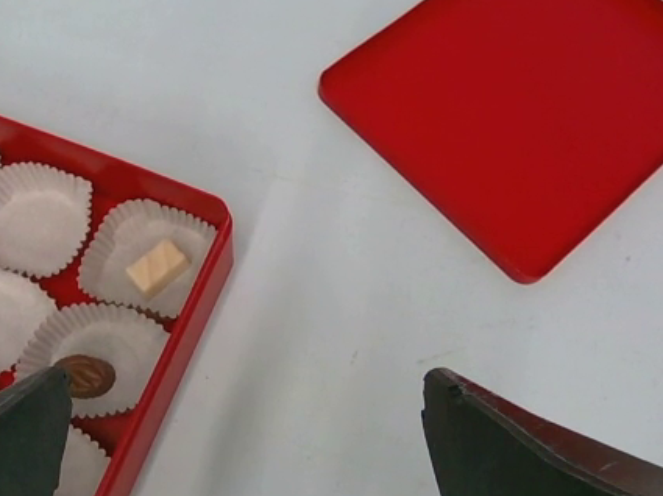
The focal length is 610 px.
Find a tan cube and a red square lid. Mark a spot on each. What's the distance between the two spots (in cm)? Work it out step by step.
Tan cube: pixel (153, 272), depth ≈ 36.2 cm
Red square lid: pixel (531, 92), depth ≈ 42.4 cm
Difference in the image plane ≈ 28.5 cm
Depth difference = 42.4 − 36.2 = 6.2 cm
Total distance = √(difference in the image plane² + depth difference²) = √(28.5² + 6.2²) = 29.2 cm
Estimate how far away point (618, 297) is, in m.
0.38
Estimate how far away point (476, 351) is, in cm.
36.5
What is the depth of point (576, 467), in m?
0.08
